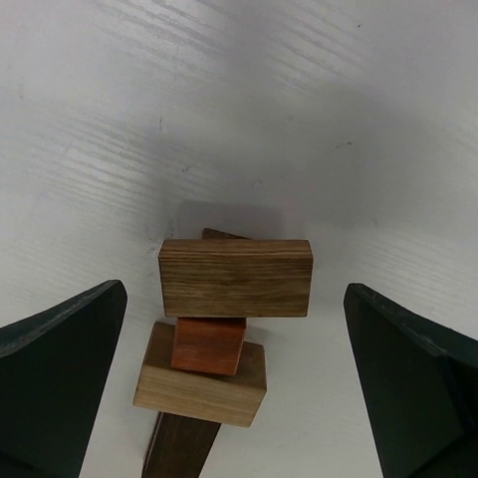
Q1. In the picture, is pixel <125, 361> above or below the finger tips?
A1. Below

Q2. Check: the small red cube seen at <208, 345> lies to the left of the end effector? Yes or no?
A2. Yes

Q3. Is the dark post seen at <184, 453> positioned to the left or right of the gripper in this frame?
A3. left

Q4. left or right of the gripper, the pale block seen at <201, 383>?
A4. left

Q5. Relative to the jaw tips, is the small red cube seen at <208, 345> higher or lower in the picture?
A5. Lower

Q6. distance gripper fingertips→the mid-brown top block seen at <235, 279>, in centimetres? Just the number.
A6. 0.4

